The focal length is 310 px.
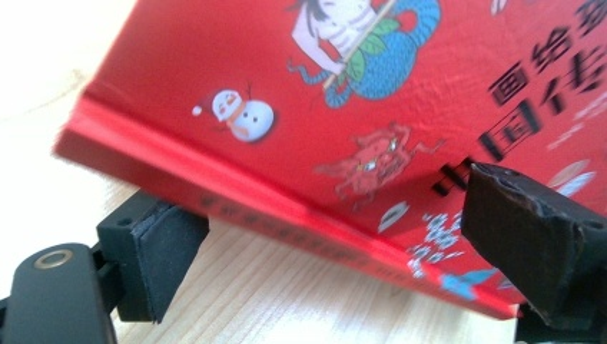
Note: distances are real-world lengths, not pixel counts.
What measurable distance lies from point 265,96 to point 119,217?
0.043 metres

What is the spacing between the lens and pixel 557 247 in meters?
0.062

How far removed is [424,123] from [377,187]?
0.025m

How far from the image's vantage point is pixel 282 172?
91 millimetres

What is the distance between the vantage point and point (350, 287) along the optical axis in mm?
201

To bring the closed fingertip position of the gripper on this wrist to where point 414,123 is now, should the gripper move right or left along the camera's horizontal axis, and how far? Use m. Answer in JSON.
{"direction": "right", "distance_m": 0.022}

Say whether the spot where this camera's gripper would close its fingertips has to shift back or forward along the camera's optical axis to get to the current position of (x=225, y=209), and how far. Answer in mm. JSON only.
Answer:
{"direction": "back", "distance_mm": 27}

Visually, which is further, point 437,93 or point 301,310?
point 301,310

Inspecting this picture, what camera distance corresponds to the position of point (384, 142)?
9.2cm

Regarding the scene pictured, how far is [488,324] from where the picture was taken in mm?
261

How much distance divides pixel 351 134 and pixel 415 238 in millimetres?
59

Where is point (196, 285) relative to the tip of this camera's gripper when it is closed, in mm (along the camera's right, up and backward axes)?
(-62, -54, -40)

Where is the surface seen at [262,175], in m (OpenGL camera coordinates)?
(-0.012, -0.001, -0.090)

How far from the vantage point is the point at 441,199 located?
111 millimetres

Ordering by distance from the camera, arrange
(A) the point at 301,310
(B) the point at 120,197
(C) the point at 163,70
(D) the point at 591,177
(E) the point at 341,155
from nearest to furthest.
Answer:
(C) the point at 163,70, (E) the point at 341,155, (D) the point at 591,177, (B) the point at 120,197, (A) the point at 301,310

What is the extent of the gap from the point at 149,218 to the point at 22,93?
132 millimetres

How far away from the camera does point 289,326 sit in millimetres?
169

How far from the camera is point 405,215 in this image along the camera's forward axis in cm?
11.3

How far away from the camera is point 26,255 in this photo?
122mm

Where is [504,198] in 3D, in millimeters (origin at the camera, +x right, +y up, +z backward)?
(49, -6, -76)

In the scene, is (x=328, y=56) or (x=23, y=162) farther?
(x=23, y=162)

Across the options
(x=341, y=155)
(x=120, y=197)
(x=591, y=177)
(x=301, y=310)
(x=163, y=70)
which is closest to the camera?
(x=163, y=70)

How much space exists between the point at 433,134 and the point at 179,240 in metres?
0.077

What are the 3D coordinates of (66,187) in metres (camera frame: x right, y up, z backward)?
(-0.107, -0.007, -0.139)

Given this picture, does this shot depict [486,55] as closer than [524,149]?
Yes

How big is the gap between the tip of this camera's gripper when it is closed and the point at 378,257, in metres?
0.034

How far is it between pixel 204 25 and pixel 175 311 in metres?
0.129
